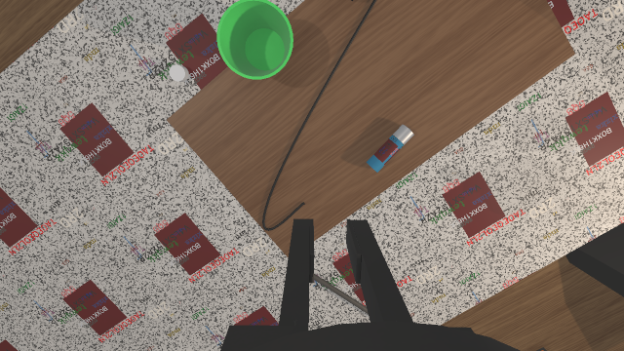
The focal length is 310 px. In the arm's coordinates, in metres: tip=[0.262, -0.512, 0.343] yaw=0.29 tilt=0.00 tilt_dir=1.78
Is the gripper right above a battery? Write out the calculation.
Battery: pixel (390, 147)
Going straight down, the gripper lands at: (317, 144)
Offset right in the image: about 0.096 m
Offset up in the image: about 0.000 m
Image right, in the arm's axes = (cos(yaw), sin(yaw)) = (cos(0.29), sin(0.29)) = (0.958, 0.286)
Image up, in the arm's axes = (-sin(yaw), cos(yaw)) = (-0.286, 0.958)
Move = offset right * image right + offset up * image up = 0.096 * (0.958, 0.286) + 0.000 * (-0.286, 0.958) = (0.092, 0.027) m
Target = tip + move = (0.262, -0.512) + (0.092, 0.027) = (0.354, -0.485) m
Length of the move = sqrt(0.092^2 + 0.027^2) = 0.096 m
Lined up (within 0.02 m)? 0.096 >= 0.02, so no
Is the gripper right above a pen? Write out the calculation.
Pen: pixel (340, 293)
Going straight down, the gripper lands at: (317, 144)
Offset right in the image: about 0.040 m
Offset up in the image: about -0.231 m
Image right, in the arm's axes = (cos(yaw), sin(yaw)) = (cos(0.29), sin(0.29)) = (0.958, 0.286)
Image up, in the arm's axes = (-sin(yaw), cos(yaw)) = (-0.286, 0.958)
Move = offset right * image right + offset up * image up = 0.040 * (0.958, 0.286) + (-0.231) * (-0.286, 0.958) = (0.104, -0.210) m
Target = tip + move = (0.262, -0.512) + (0.104, -0.210) = (0.366, -0.722) m
Length of the move = sqrt(0.104^2 + (-0.210)^2) = 0.234 m
Lined up (within 0.02 m)? 0.234 >= 0.02, so no
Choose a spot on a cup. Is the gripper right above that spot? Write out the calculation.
Cup: pixel (254, 38)
Going straight down, the gripper lands at: (317, 144)
Offset right in the image: about -0.083 m
Offset up in the image: about 0.134 m
Image right, in the arm's axes = (cos(yaw), sin(yaw)) = (cos(0.29), sin(0.29)) = (0.958, 0.286)
Image up, in the arm's axes = (-sin(yaw), cos(yaw)) = (-0.286, 0.958)
Move = offset right * image right + offset up * image up = -0.083 * (0.958, 0.286) + 0.134 * (-0.286, 0.958) = (-0.118, 0.105) m
Target = tip + move = (0.262, -0.512) + (-0.118, 0.105) = (0.144, -0.407) m
Length of the move = sqrt((-0.118)^2 + 0.105^2) = 0.158 m
Lined up (within 0.02 m)? 0.158 >= 0.02, so no
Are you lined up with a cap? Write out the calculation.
Cap: pixel (178, 73)
Going straight down, the gripper lands at: (317, 144)
Offset right in the image: about -0.180 m
Offset up in the image: about 0.090 m
Image right, in the arm's axes = (cos(yaw), sin(yaw)) = (cos(0.29), sin(0.29)) = (0.958, 0.286)
Image up, in the arm's axes = (-sin(yaw), cos(yaw)) = (-0.286, 0.958)
Move = offset right * image right + offset up * image up = -0.180 * (0.958, 0.286) + 0.090 * (-0.286, 0.958) = (-0.198, 0.035) m
Target = tip + move = (0.262, -0.512) + (-0.198, 0.035) = (0.064, -0.477) m
Length of the move = sqrt((-0.198)^2 + 0.035^2) = 0.201 m
Lined up (within 0.02 m)? 0.201 >= 0.02, so no
